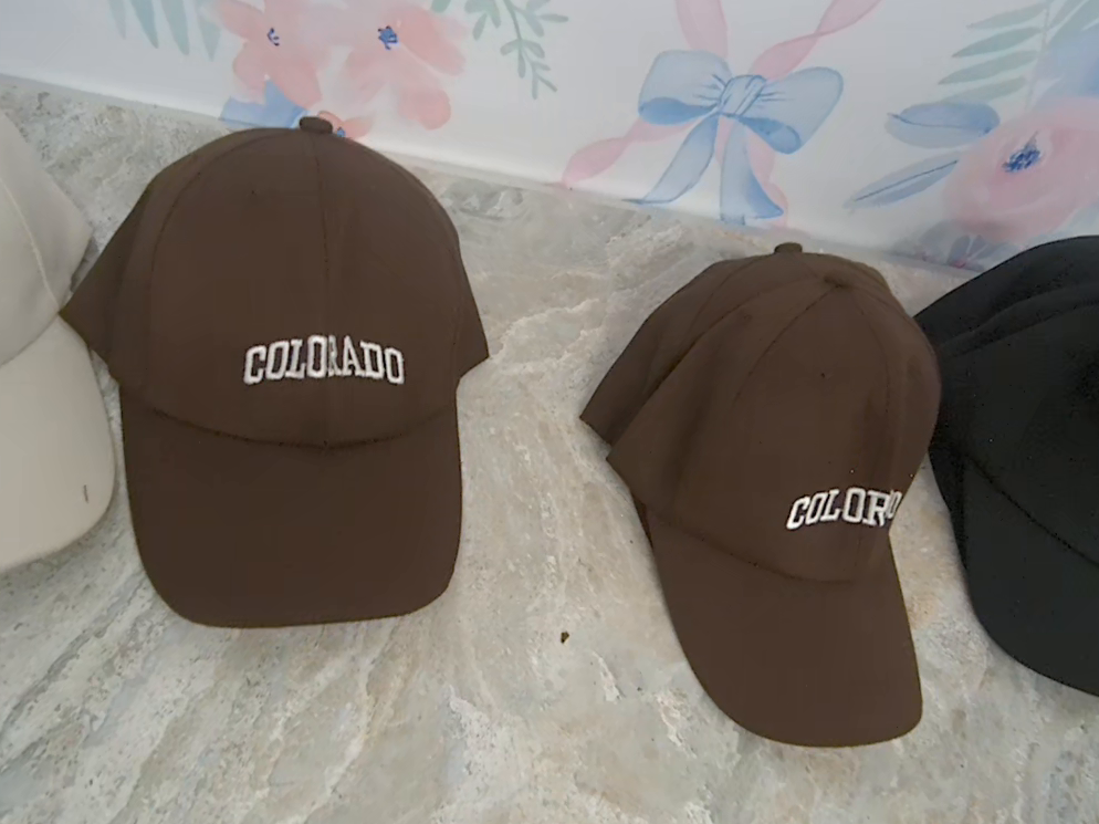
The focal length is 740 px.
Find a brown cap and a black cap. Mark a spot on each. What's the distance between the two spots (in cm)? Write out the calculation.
Brown cap: at (278, 313), depth ≈ 32.5 cm
Black cap: at (1096, 364), depth ≈ 47.6 cm
Gap across the image ≈ 47.7 cm
Depth gap = 47.6 − 32.5 = 15.1 cm
Total distance = √(gap across the image² + depth gap²) = √(47.7² + 15.1²) = 50.0 cm
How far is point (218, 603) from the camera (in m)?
0.314
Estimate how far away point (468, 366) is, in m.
0.427
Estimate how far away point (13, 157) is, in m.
0.330
